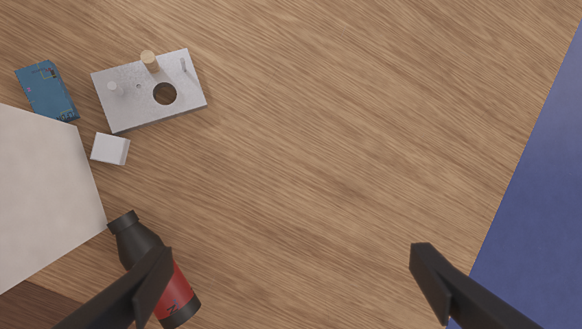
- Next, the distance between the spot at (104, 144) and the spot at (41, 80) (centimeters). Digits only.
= 9.2
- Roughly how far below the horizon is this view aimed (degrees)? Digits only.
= 77
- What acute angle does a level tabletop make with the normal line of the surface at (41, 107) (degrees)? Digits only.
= 90
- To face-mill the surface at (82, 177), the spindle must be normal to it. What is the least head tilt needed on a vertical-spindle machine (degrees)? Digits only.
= 90
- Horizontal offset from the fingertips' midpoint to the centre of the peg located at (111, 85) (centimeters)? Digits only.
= 16.8
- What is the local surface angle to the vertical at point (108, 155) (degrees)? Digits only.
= 90
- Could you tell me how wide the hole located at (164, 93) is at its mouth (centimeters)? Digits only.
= 2.5
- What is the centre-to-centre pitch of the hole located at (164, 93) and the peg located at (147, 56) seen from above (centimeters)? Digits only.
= 3.0
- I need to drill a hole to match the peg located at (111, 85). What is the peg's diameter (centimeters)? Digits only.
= 0.9
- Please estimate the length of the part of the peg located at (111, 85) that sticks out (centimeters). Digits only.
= 3.1
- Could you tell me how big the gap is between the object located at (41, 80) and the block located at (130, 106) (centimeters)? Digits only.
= 2.9
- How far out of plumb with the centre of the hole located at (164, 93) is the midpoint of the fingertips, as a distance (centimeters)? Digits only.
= 13.8
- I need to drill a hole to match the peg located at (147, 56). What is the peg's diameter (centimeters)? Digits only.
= 1.3
